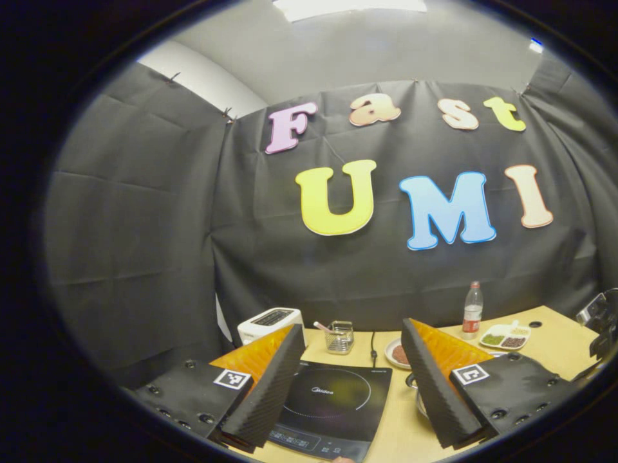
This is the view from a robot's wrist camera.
Q: More than 1000 millimetres between the camera and the point at <440, 151>? Return JSON.
A: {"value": false}
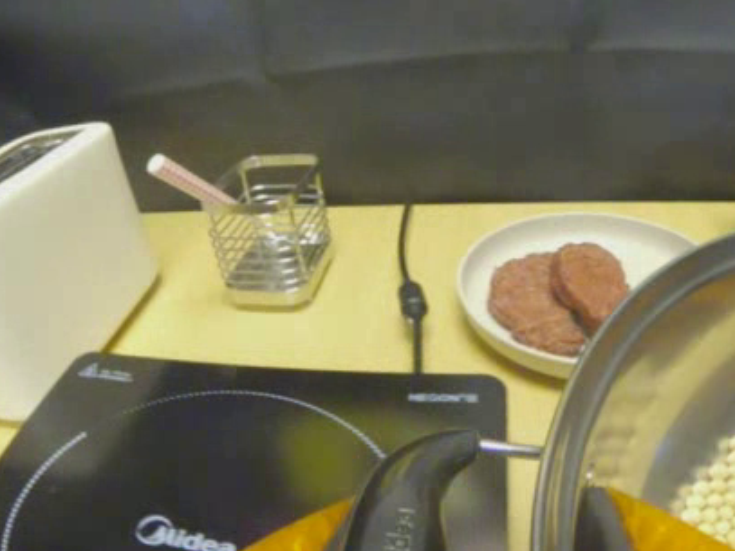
Q: More than 600 millimetres between the camera and the black induction cooktop at <161, 495>? Return JSON.
A: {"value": false}
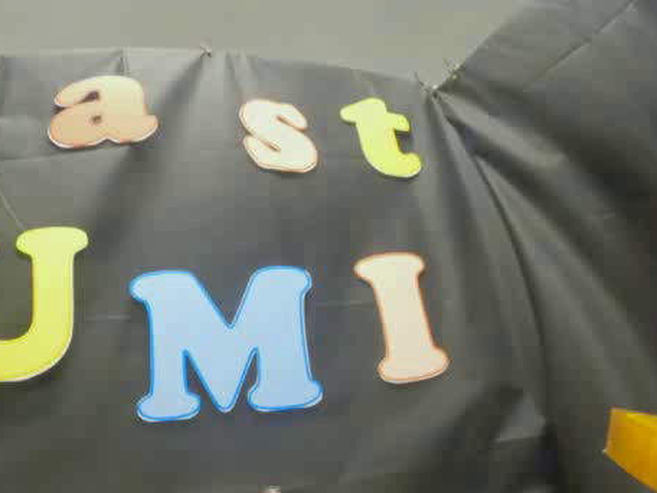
Q: More than 300 millimetres between the camera and the point at <85, 487>? Return JSON.
A: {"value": true}
